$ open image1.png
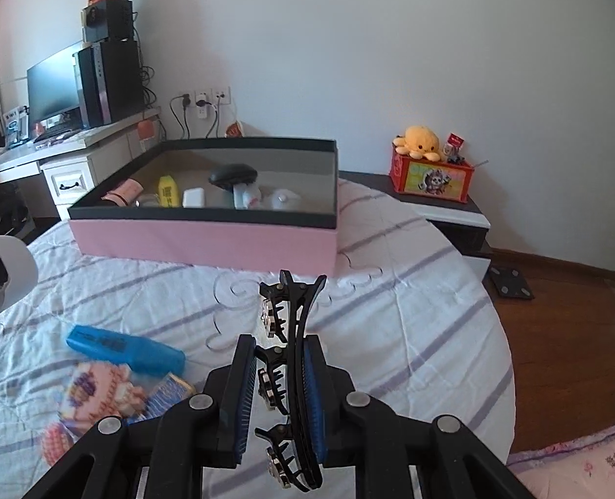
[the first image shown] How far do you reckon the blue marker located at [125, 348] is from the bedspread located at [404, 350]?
19.1 centimetres
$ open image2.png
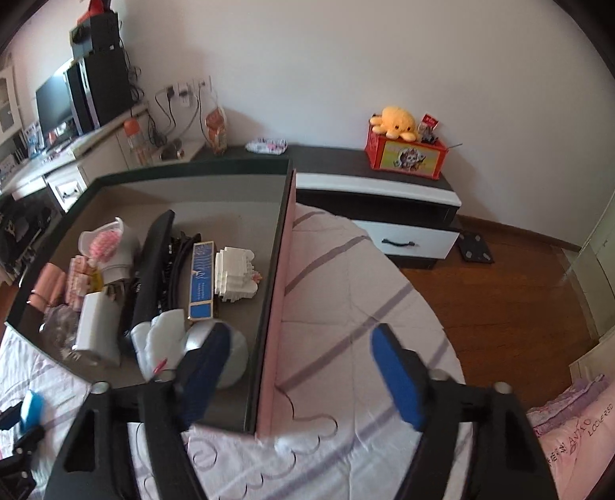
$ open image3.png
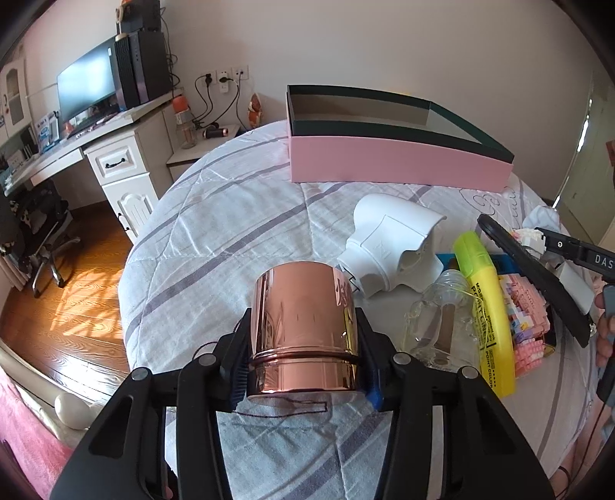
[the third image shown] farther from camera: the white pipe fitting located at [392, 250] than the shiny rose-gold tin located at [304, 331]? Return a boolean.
true
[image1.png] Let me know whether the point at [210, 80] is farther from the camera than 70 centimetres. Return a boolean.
true
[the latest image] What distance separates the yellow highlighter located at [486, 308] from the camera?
9.7 centimetres
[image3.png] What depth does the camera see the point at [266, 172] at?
22.4 centimetres
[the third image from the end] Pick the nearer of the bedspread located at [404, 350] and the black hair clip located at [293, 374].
the black hair clip
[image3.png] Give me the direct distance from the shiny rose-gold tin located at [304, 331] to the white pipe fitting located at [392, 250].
6.1 centimetres
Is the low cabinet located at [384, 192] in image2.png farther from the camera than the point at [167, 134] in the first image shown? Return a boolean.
false
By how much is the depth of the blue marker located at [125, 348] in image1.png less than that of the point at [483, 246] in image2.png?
109.4 centimetres
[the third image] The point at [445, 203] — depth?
19.9 centimetres
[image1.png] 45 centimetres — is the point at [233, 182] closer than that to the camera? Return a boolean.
true
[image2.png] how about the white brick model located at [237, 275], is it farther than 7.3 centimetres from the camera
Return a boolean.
true
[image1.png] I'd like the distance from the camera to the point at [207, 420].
6.5 centimetres
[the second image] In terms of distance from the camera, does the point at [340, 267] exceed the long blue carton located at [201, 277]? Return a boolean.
true
